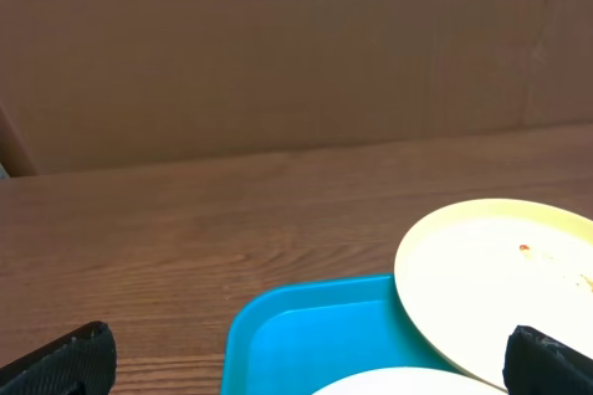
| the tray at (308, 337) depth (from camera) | 30.3 centimetres |
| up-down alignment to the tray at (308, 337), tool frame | Down by 15.3 centimetres |
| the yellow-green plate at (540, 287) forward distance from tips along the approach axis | 17.8 centimetres |
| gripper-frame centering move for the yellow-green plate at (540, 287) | Right by 17.8 centimetres, down by 12.4 centimetres |
